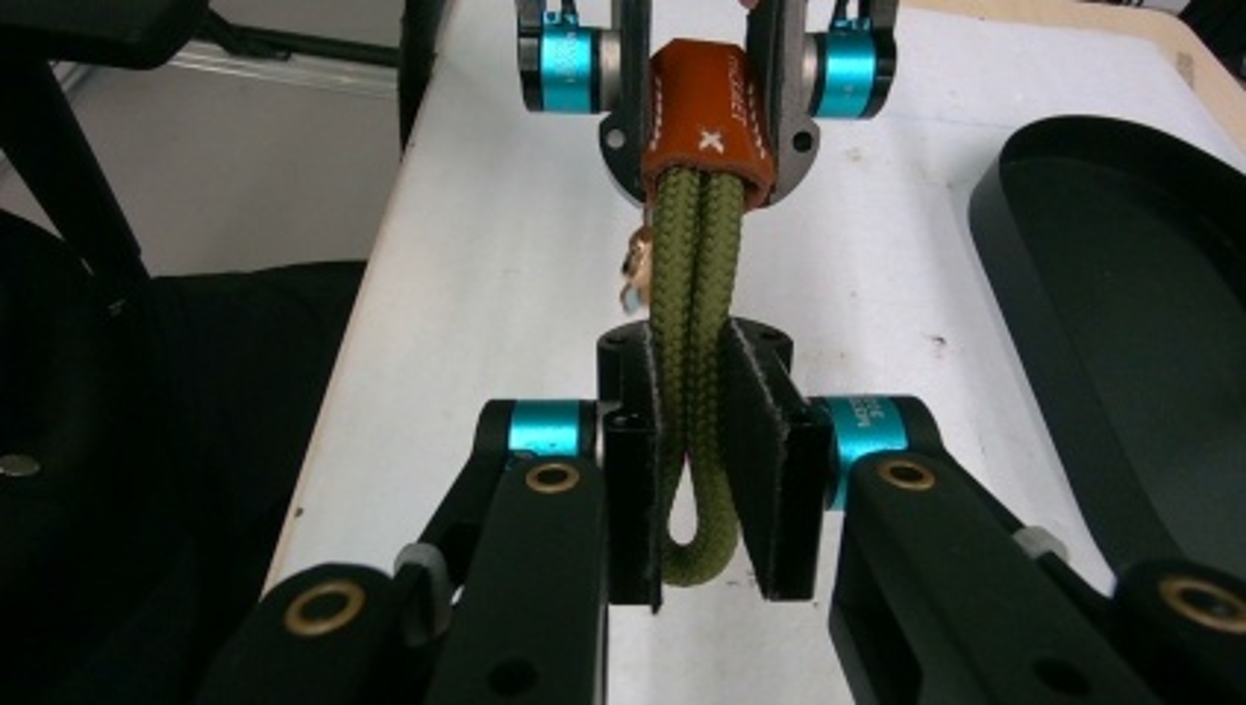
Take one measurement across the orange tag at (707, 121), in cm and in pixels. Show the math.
Real size ≈ 1.8 cm
Endpoints: (654, 117), (763, 127)
Size in the image = √((763 - 654)² + (127 - 117)²) = 109 px
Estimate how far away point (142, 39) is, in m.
0.365
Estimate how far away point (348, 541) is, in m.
0.216
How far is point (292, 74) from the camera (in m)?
1.277
